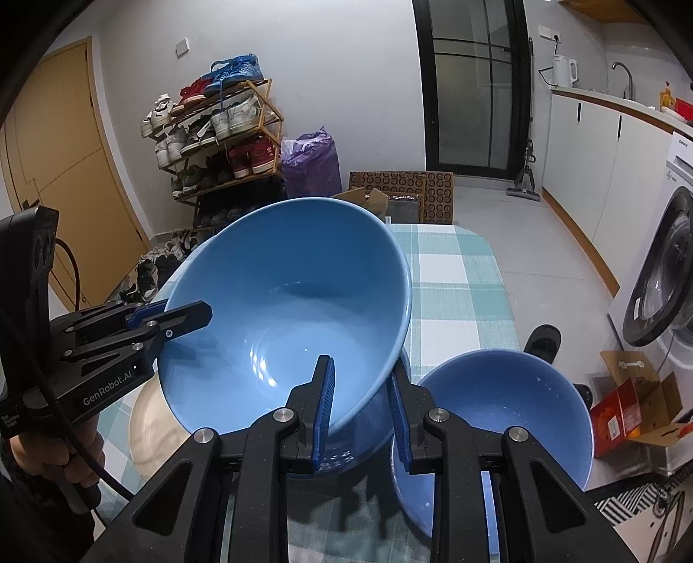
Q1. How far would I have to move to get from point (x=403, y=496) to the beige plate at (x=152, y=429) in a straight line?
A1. approx. 32.9 cm

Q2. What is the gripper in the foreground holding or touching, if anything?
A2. The gripper appears to be gripping the rim of a blue bowl.

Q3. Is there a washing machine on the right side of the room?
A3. Yes, there is.

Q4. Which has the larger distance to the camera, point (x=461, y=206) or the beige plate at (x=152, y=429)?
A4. point (x=461, y=206)

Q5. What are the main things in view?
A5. Blue bowls, a cream plate, grippers, a checked tablecloth, a shoe rack, a purple bag, doors, a kitchen counter, a kettle, a washing machine and a cardboard box.

